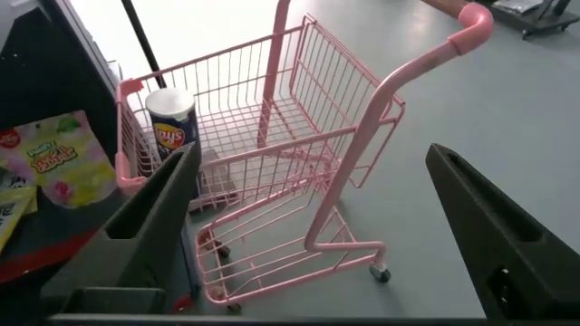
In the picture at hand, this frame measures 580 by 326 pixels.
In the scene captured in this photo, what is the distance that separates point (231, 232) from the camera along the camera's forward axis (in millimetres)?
1129

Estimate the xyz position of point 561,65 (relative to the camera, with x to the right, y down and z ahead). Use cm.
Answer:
(183.5, -65.6, 198.7)

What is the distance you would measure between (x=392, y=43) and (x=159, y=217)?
8.187ft

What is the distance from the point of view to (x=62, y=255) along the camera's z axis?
2.090 ft

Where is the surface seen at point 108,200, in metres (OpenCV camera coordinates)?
(-0.410, 0.086, 0.681)

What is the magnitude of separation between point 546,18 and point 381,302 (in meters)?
2.66

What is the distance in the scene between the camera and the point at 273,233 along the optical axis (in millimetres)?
1147

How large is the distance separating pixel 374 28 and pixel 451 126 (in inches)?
47.19

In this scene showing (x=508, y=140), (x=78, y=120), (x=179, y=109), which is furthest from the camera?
(x=508, y=140)

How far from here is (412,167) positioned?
1.38m

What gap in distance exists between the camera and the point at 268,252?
108.5 centimetres

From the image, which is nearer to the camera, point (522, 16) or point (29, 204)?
point (29, 204)

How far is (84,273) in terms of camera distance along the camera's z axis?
0.213 feet

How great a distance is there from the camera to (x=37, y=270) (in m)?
0.64

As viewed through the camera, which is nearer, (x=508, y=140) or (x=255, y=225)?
(x=255, y=225)

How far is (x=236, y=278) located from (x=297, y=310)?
9.17 inches

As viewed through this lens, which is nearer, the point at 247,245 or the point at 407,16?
the point at 247,245

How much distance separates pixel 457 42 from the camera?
401 millimetres

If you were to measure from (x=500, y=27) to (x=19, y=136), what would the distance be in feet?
9.74

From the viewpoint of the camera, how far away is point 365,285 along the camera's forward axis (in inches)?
41.24

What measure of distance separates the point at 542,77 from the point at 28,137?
2.57 meters

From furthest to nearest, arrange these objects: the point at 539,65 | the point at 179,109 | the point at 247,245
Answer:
the point at 539,65
the point at 247,245
the point at 179,109

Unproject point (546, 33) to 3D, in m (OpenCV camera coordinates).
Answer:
(1.963, -0.985, 2.252)
